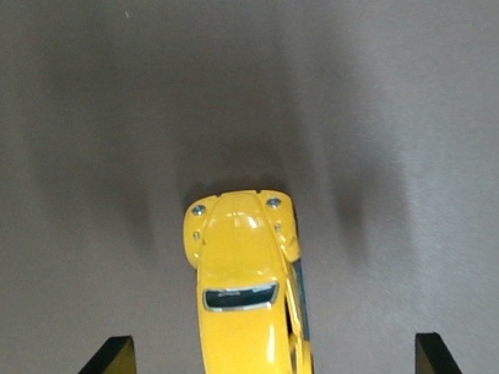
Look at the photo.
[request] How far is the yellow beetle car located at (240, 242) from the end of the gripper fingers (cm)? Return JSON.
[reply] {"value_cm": 3.8}
